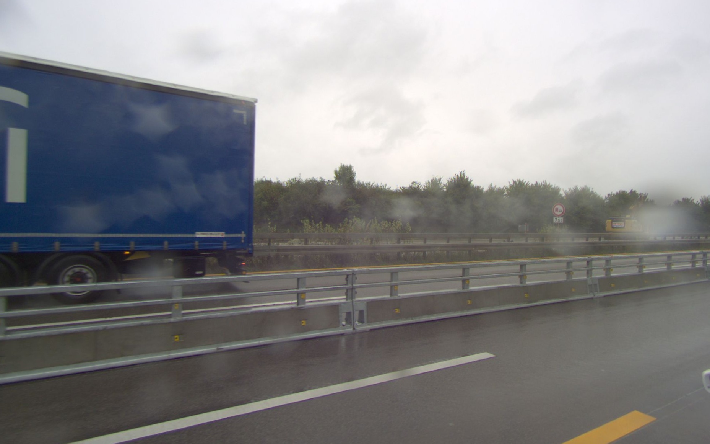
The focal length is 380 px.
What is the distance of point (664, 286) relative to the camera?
32.9 ft

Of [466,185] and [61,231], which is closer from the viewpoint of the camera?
[61,231]

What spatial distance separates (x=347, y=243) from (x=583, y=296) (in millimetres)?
7698

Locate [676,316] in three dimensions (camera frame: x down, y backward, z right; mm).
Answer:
(2376, -9858, 8450)

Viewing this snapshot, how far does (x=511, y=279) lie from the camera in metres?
7.22

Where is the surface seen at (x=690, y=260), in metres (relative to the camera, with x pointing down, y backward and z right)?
(1.07, -10.83, 9.67)

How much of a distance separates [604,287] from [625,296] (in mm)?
456

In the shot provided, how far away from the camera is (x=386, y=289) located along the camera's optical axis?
564cm

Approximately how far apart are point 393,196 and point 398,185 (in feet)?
24.3

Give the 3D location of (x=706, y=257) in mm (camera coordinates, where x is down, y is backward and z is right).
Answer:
(1052, -11712, 10981)

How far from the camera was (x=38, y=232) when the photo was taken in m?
6.27

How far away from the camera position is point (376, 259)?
1448cm

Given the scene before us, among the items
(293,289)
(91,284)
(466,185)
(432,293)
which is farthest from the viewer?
(466,185)

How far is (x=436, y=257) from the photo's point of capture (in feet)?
51.7

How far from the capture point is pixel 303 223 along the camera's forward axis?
334 inches

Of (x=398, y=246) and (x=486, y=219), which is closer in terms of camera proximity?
(x=398, y=246)

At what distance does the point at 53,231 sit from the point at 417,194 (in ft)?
144

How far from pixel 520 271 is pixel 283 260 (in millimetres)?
4865

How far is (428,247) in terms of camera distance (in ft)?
50.9

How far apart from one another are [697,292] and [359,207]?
33270 mm

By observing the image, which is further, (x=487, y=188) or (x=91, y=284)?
(x=487, y=188)

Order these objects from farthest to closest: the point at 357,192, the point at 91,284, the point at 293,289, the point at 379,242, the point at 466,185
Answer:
the point at 466,185 → the point at 357,192 → the point at 379,242 → the point at 293,289 → the point at 91,284

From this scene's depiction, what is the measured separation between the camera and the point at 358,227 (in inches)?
563
